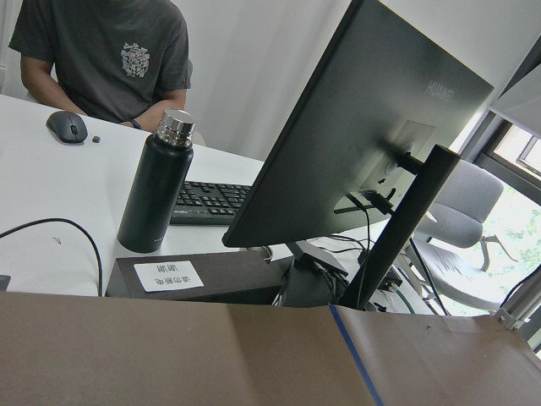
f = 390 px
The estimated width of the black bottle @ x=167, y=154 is 2.6 inches.
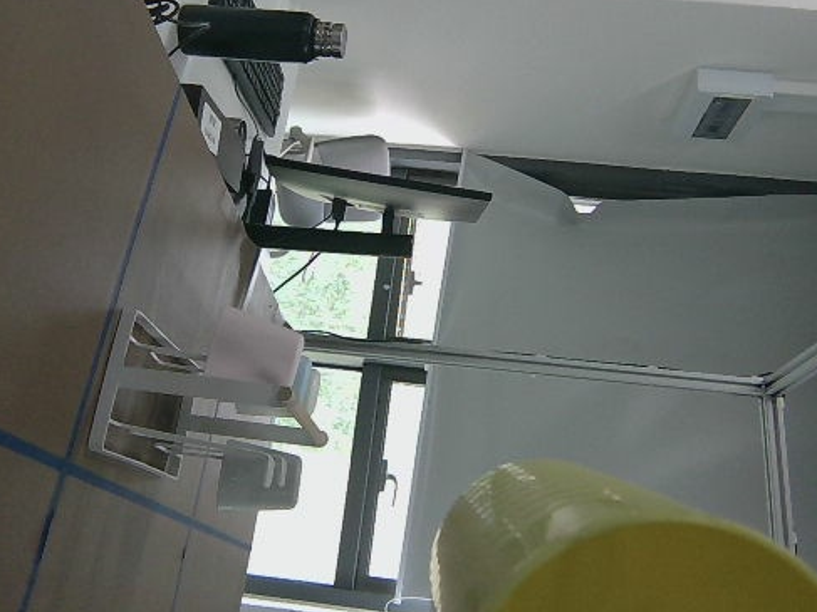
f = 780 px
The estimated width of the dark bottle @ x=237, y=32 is 2.6 inches.
